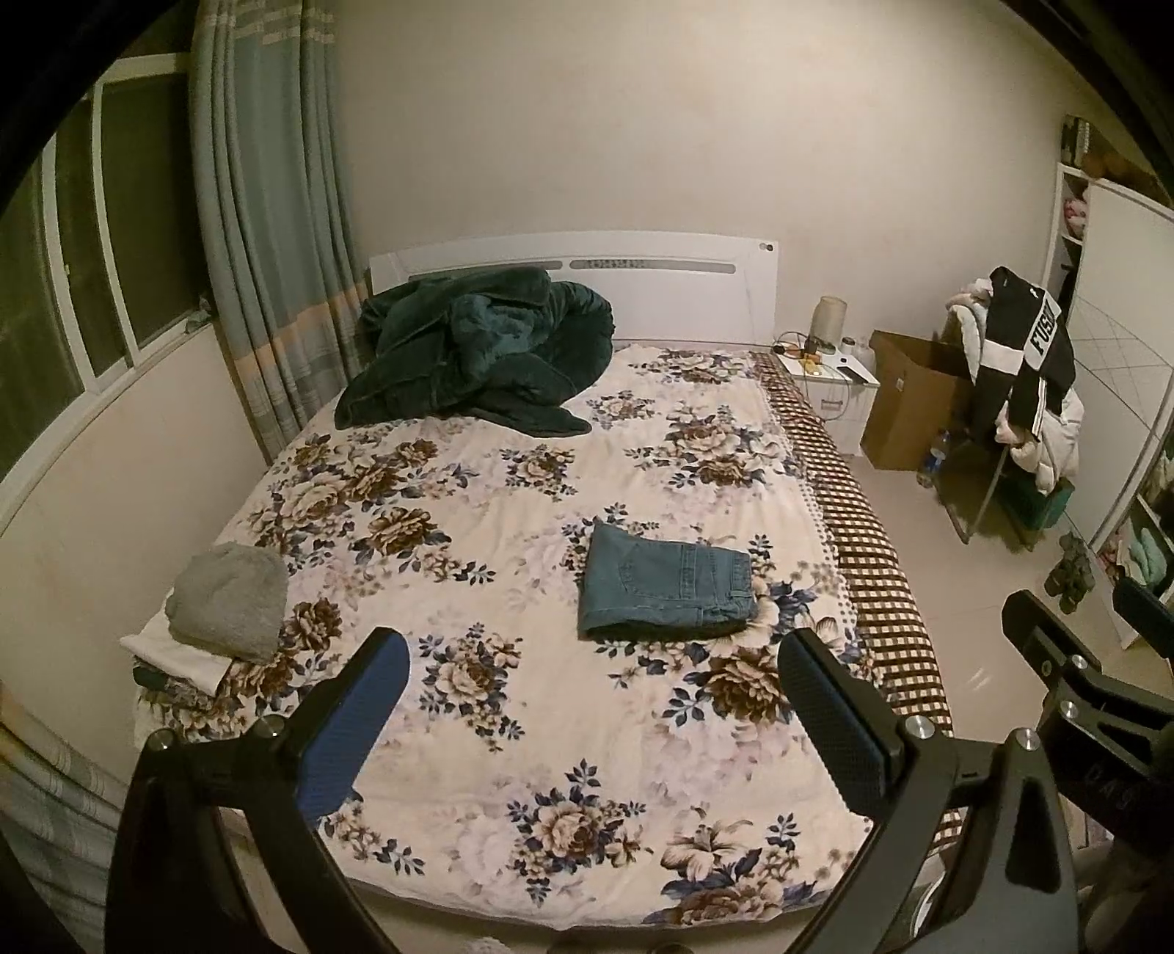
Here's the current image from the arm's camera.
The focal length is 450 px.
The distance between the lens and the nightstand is 1683 mm.
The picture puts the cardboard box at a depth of 1501 mm.
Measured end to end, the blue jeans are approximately 317 mm.
